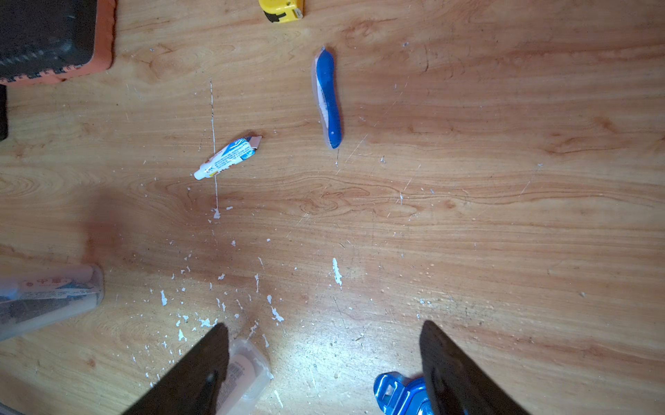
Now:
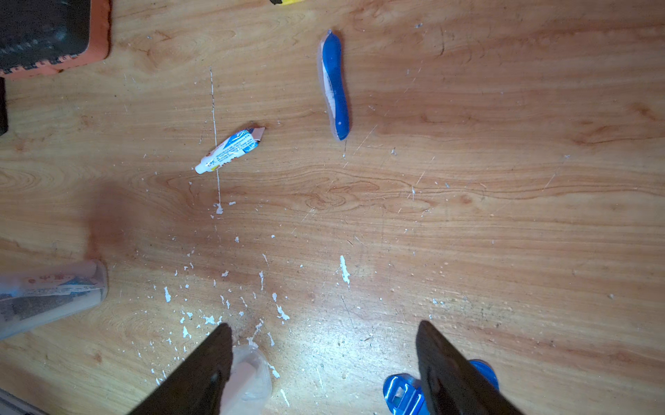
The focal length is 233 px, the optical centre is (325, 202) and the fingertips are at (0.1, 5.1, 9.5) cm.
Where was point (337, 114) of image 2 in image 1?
[330, 124]
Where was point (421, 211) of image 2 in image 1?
[408, 215]
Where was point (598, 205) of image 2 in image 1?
[568, 210]
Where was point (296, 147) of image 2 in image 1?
[292, 154]
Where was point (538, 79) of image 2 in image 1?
[513, 94]
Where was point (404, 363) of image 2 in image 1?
[394, 362]
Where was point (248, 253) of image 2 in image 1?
[244, 256]
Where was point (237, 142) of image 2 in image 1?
[235, 149]
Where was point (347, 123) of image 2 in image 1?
[340, 133]
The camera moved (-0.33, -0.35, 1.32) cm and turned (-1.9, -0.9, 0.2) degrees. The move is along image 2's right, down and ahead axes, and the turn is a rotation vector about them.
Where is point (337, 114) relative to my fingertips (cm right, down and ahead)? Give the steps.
In image 1: (330, 124)
Lens distortion: small
Without the rotation = (330, 124) rotated by (1.9, 0.9, -0.2) degrees = (333, 115)
Parallax in x = 333 - 337 = -4 px, too small to triangulate
Depth: about 24.3 cm
Right of the camera: about 1.3 cm
Down from the camera: about -8.5 cm
From the fingertips = (right, down, depth) - fingertips = (1.3, -8.5, 24.3) - (0.1, 5.1, 9.5) = (1.2, -13.6, 14.8) cm
If I closed now, would that point be between the fingertips? no
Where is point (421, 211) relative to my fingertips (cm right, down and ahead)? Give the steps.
In image 1: (408, 215)
Lens distortion: small
Without the rotation = (408, 215) rotated by (1.9, 0.9, -0.2) degrees = (412, 207)
Parallax in x = 412 - 421 = -9 px, too small to triangulate
Depth: about 22.9 cm
Right of the camera = (x - centre x) * depth / focal length = (421 - 325) * 22.9 / 233 = 9.4 cm
Down from the camera = (y - centre y) * depth / focal length = (211 - 202) * 22.9 / 233 = 0.9 cm
From the fingertips = (right, down, depth) - fingertips = (9.4, 0.9, 22.9) - (0.1, 5.1, 9.5) = (9.3, -4.2, 13.4) cm
If I closed now, would that point be between the fingertips? no
